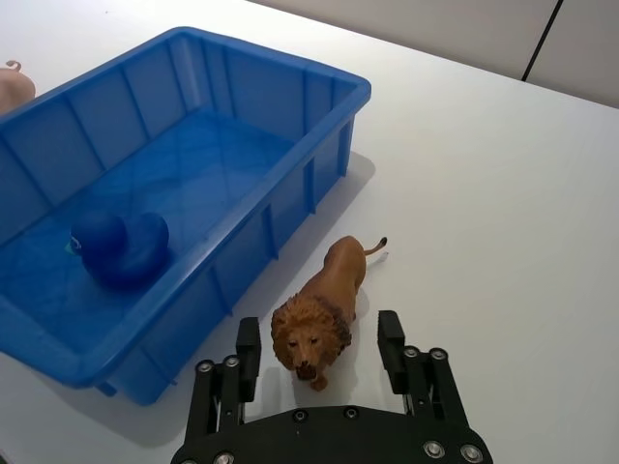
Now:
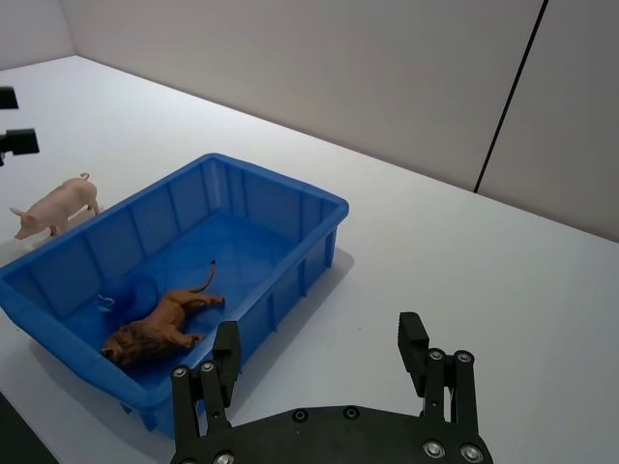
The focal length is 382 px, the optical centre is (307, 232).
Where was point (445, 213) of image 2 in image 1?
[487, 107]
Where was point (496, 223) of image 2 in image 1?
[554, 118]
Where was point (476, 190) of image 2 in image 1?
[525, 78]
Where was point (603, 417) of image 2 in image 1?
out of view
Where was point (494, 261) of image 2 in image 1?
[555, 164]
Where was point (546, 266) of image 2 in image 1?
out of view
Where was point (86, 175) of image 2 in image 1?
[16, 64]
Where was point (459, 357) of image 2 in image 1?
on the gripper
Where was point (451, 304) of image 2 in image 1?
[503, 218]
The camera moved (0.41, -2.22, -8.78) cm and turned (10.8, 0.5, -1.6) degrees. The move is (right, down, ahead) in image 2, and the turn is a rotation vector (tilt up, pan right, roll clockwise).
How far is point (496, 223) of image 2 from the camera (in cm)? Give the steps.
In image 1: (554, 118)
Lens distortion: small
Corrected for the turn = (554, 118) rotated by (-10.8, -0.5, 1.6) degrees = (543, 200)
Parallax in x = 543 − 496 = 47 px
Pixels from centre = 543 − 307 = 236 px
Depth = (focal length × move right − pixels from centre × move ahead) ÷ parallax = (382 × 0.41 − 236 × (-8.78)) ÷ 47 = (156.62 − (-2072.08)) ÷ 47 = 2228.7 ÷ 47 = 47.4 cm
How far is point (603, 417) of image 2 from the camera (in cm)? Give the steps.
In image 1: out of view, so can't triangulate
Estimated depth ≈ 28.5 cm
